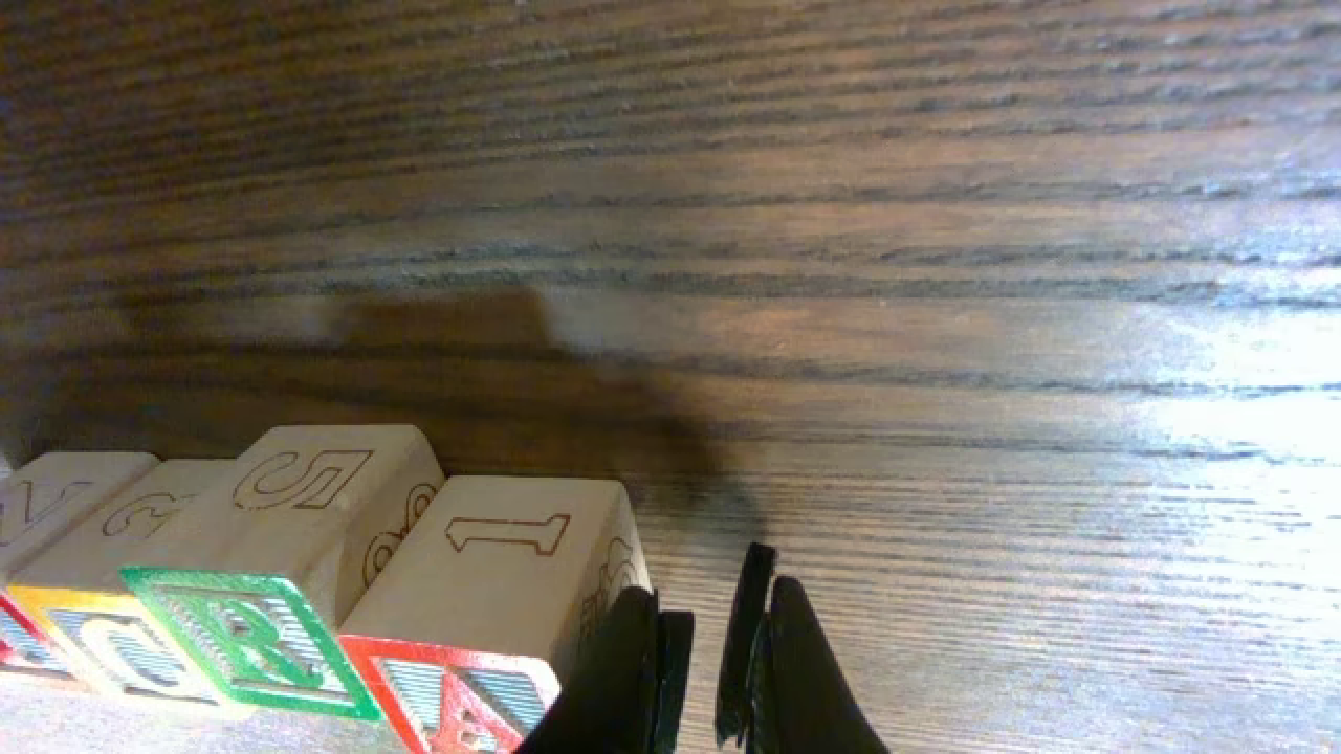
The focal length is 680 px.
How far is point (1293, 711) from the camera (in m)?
0.095
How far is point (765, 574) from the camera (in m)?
0.092
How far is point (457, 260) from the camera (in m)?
0.087
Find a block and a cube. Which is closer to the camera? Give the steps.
Block: at (258, 572), depth ≈ 8.3 cm
Cube: at (57, 489), depth ≈ 12.0 cm
Comparison: 8.3 < 12.0
Closer to the camera: block
